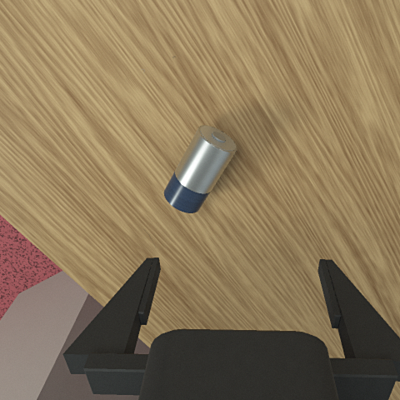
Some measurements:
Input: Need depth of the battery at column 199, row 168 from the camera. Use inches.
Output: About 8.6 inches
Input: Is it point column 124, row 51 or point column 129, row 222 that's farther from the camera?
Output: Point column 129, row 222
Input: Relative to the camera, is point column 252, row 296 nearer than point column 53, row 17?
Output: No
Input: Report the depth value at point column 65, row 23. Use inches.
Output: About 8.2 inches
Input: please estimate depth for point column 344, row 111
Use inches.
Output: About 8.4 inches
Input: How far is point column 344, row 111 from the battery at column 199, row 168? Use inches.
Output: About 3.6 inches
